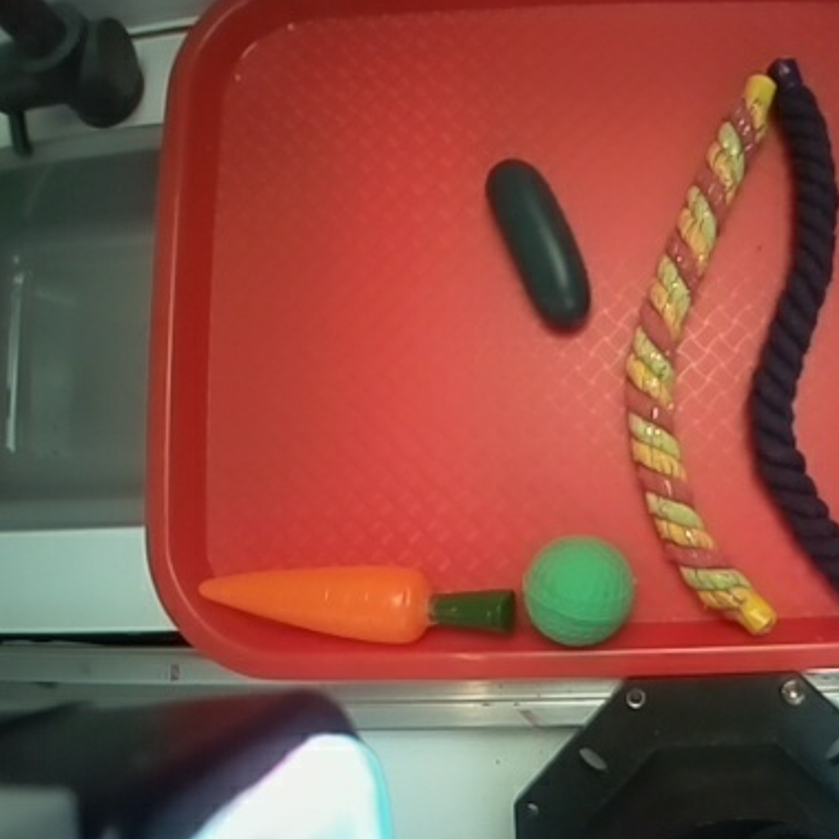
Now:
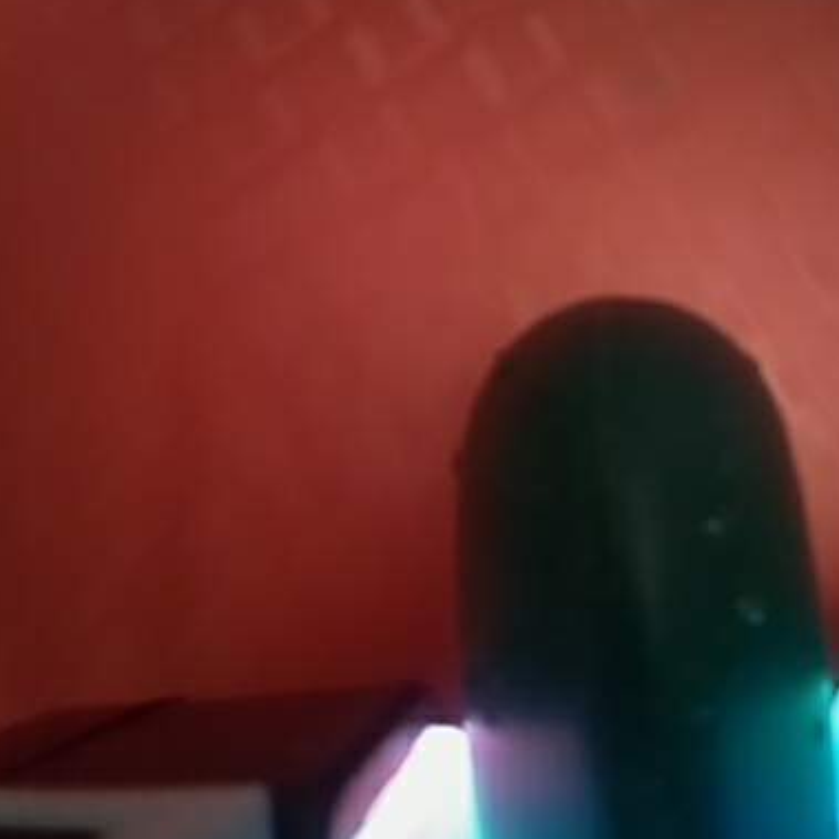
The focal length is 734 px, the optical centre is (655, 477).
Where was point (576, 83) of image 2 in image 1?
[491, 130]
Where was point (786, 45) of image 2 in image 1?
[541, 108]
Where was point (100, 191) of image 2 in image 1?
[376, 181]
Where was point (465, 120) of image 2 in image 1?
[466, 145]
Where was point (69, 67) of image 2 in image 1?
[358, 152]
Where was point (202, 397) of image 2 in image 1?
[414, 224]
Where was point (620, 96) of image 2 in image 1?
[503, 130]
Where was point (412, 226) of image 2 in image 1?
[459, 172]
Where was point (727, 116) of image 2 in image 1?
[530, 129]
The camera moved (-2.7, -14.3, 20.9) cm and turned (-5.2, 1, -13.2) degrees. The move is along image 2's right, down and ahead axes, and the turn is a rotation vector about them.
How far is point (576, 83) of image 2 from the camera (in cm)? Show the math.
Match in image 1: (491, 130)
Lens distortion: too large to triangulate
Depth by eye ≈ 7.5 cm
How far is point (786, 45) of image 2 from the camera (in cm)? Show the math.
Match in image 1: (541, 108)
Lens distortion: too large to triangulate
Depth by eye ≈ 7.5 cm
